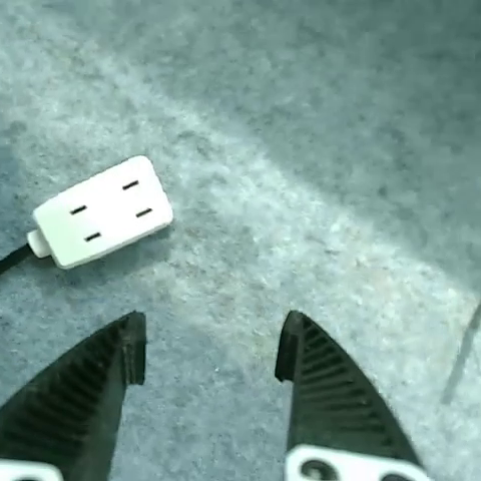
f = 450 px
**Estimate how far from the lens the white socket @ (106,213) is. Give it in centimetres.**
17.2

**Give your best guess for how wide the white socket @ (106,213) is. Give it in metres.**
0.029

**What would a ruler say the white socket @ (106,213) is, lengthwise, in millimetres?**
59

